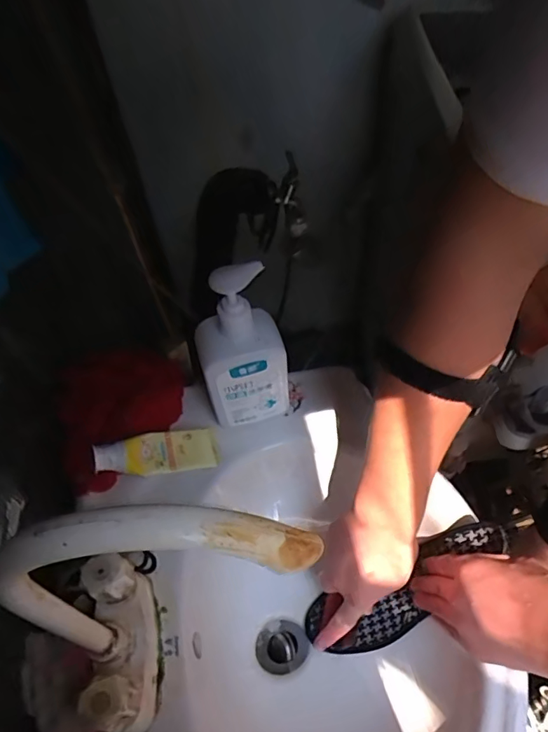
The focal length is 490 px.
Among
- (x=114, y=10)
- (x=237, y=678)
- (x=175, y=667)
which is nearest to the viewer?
(x=175, y=667)

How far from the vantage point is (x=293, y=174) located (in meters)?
0.919

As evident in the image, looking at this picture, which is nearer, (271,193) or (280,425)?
(280,425)

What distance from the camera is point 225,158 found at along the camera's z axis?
1.076 meters

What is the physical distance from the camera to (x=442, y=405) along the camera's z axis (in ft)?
1.158

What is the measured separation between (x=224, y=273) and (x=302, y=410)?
20.1 centimetres

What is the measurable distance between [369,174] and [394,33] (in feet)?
0.823

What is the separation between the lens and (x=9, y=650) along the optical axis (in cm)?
35.1

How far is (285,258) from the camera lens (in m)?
1.040

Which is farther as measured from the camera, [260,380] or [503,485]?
[503,485]

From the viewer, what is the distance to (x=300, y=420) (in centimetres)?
56.4

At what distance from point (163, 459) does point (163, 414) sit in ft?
0.186

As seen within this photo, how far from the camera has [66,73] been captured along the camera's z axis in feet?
2.499

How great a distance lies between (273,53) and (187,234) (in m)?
0.382

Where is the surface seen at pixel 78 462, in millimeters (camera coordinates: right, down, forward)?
(-190, 104, 508)

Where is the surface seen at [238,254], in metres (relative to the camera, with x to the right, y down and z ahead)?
(-0.054, -0.189, 1.001)

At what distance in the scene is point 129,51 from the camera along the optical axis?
0.793m

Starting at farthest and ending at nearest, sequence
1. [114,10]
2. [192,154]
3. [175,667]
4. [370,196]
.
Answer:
1. [370,196]
2. [192,154]
3. [114,10]
4. [175,667]

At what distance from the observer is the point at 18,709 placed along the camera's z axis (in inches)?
13.49

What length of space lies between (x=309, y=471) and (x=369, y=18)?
0.800 m

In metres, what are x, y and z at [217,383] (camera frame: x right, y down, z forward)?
(-0.049, 0.025, 0.488)

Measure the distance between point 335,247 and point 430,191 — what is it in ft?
0.841

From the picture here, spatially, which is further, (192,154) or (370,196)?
(370,196)
